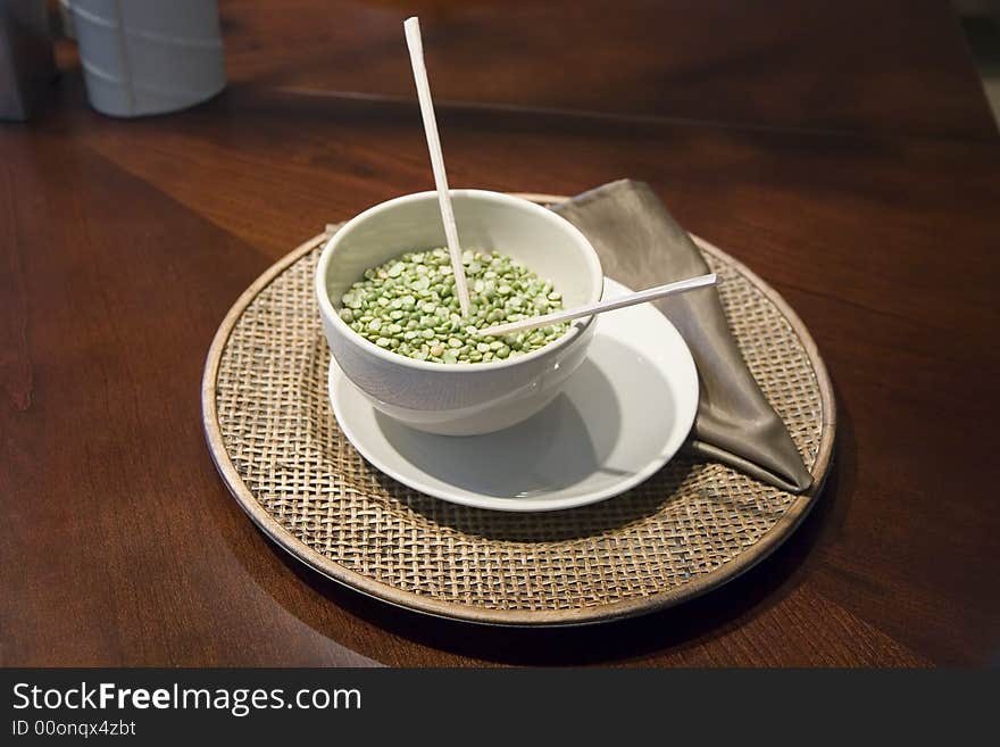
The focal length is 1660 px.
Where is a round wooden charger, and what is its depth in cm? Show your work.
Position in the image: (498, 546)
Edge pixels: (211, 450), (811, 505)
Size in the image = sqrt((811 - 211)^2 + (505 - 450)^2) = 603 px
Physical size: about 29.6 cm
Depth = focal length * physical size / size in the image = 1660 * 29.6 / 603 = 81.5 cm
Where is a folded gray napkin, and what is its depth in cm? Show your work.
Position in the image: (701, 328)
Edge pixels: (606, 184), (792, 491)
Size in the image = sqrt((792 - 606)^2 + (491 - 184)^2) = 359 px
Physical size: about 19.6 cm
Depth = focal length * physical size / size in the image = 1660 * 19.6 / 359 = 90.6 cm
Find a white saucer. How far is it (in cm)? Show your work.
Position in the image: (558, 438)
Edge pixels: (374, 465), (694, 390)
Size in the image = sqrt((694 - 374)^2 + (465 - 390)^2) = 329 px
Physical size: about 16.8 cm
Depth = focal length * physical size / size in the image = 1660 * 16.8 / 329 = 84.8 cm
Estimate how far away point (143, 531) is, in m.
0.814
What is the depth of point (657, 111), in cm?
114.4
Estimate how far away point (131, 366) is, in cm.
89.7
